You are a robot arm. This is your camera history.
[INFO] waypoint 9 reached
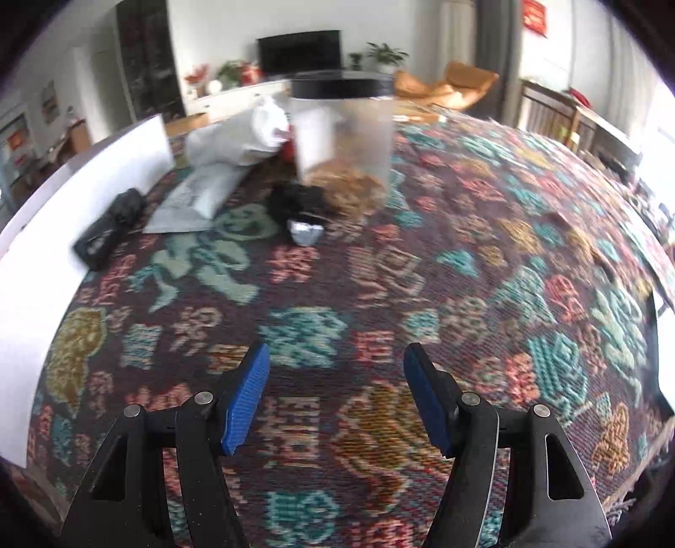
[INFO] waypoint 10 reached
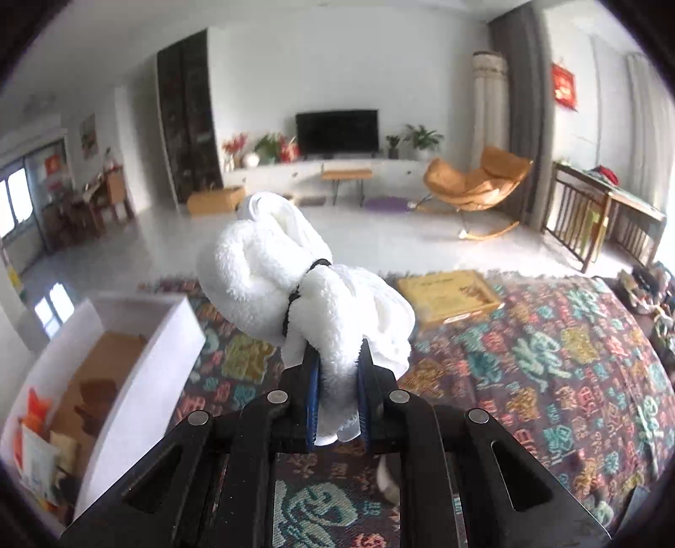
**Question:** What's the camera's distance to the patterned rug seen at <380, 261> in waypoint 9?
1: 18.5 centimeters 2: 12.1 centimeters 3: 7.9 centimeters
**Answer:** 1

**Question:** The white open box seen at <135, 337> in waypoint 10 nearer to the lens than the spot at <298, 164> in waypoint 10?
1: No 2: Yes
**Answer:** 2

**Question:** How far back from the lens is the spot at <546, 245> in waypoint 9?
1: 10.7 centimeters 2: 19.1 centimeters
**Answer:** 2

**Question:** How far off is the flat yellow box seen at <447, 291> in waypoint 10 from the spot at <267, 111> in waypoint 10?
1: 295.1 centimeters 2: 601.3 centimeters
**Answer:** 1

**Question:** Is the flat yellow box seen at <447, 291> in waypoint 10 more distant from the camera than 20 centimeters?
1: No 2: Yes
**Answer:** 2

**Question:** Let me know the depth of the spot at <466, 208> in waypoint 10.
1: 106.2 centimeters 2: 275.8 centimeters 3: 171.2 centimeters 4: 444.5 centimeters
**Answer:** 3

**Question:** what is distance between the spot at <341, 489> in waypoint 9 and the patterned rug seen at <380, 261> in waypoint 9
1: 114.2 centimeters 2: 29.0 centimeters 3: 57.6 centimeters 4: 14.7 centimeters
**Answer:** 4

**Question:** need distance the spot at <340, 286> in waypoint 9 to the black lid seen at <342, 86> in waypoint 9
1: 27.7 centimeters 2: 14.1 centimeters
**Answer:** 2

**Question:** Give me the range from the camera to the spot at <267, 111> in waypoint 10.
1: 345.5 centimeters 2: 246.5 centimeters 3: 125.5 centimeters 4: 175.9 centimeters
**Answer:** 2

